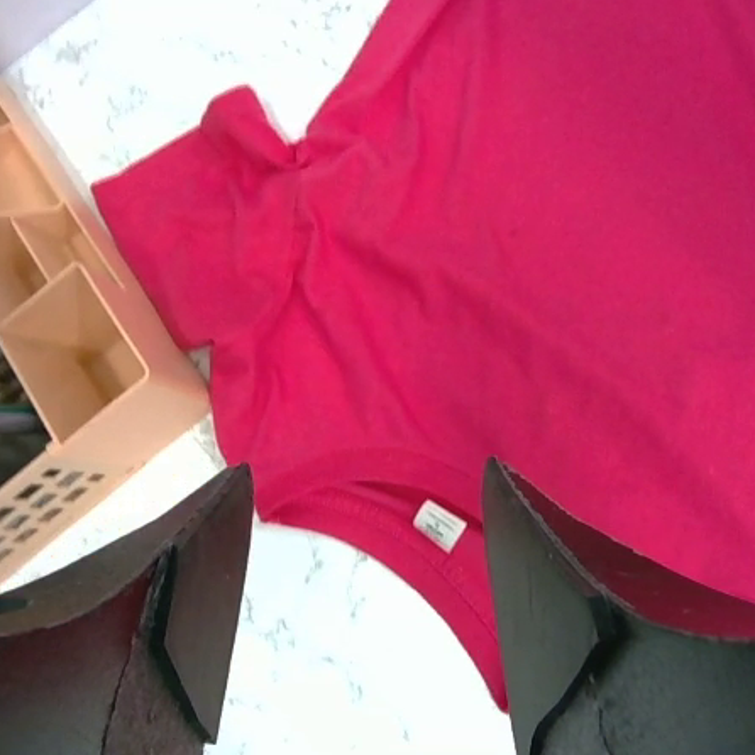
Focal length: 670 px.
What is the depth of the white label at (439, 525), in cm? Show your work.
Physical span ≈ 2.5 cm
Opposite edges: (419, 513), (458, 537)
Span in pixels = √((458 - 419)² + (537 - 513)²) = 46 px
Distance = focal length · physical span / span in pixels = 670 · 2.5 / 46 = 36.4 cm
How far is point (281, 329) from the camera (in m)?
0.420
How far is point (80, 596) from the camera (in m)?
0.077
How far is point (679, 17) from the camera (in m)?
0.410
